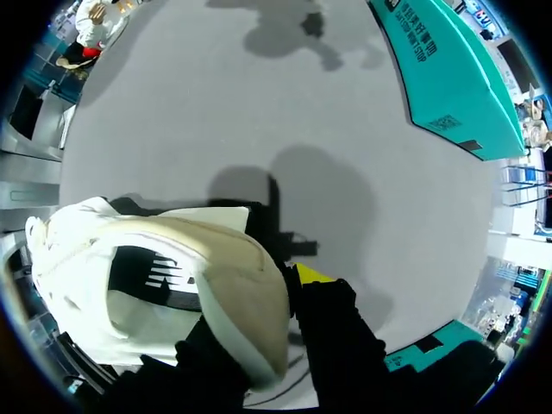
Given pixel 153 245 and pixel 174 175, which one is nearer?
pixel 153 245

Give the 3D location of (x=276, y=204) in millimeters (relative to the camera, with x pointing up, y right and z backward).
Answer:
(-6, -4, -180)

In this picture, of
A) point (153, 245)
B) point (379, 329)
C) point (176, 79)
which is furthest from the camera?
point (379, 329)

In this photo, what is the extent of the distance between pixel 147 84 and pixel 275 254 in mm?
281

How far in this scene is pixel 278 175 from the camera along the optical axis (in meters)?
0.180

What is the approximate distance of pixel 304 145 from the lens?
0.181 meters

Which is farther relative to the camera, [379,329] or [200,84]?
[379,329]

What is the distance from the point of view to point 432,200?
0.195 metres

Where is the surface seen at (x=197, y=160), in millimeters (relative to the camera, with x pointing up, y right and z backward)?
(39, -86, -174)

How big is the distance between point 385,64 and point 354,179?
205mm

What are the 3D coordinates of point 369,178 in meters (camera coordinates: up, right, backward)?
(0.022, 0.100, -0.187)

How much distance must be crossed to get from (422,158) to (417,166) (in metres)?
0.018

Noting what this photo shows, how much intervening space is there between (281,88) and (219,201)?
14.1cm

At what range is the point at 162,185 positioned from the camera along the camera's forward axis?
6.74 inches

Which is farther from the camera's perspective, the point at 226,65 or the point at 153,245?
the point at 226,65

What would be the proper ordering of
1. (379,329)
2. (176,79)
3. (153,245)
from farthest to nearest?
(379,329)
(176,79)
(153,245)

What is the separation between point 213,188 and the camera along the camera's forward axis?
0.176 m

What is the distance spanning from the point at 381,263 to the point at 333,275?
2.59 inches

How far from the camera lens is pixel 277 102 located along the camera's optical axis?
0.179 m

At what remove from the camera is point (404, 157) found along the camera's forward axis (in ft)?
0.625

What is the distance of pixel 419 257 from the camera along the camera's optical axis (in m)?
0.195

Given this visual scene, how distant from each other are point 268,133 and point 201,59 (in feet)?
0.485

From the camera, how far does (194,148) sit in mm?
173
